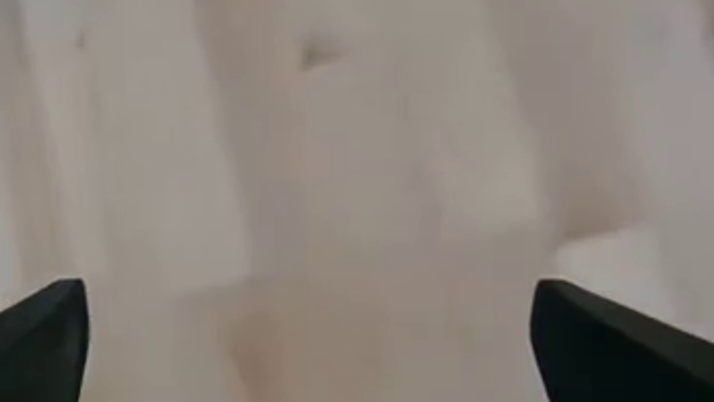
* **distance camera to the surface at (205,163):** 341 millimeters
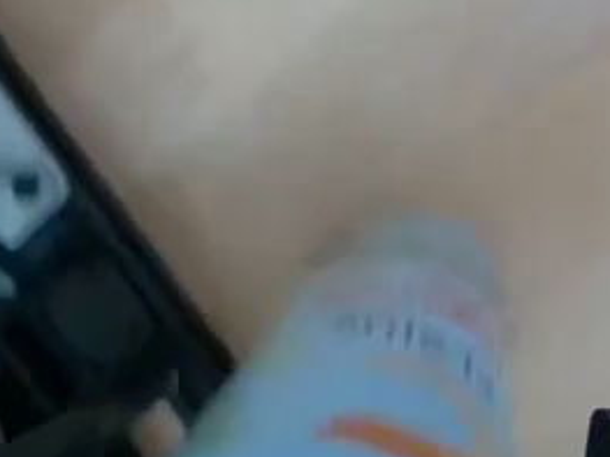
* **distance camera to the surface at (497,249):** 227 millimeters
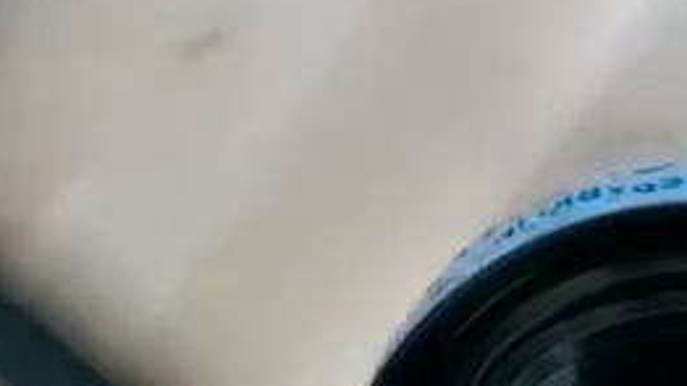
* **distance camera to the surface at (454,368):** 74 millimeters
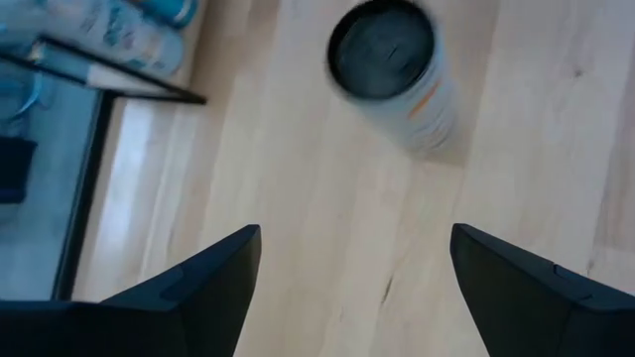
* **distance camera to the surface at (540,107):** 252 millimeters
